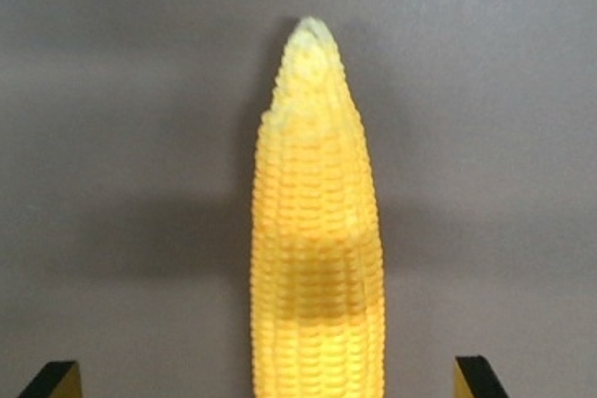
Prompt: What vertical correction in the tool frame aligns the tool tip with the corn at <316, 280>? Answer in mm.
Response: up: 7 millimeters

Prompt: Is the corn at <316, 280> still farther away than 100 millimeters along the line the tool tip is pointing?
Options: Yes | No
Response: No

Prompt: Looking at the gripper, is the corn at <316, 280> off to its left or its right?
Options: left | right
Response: right

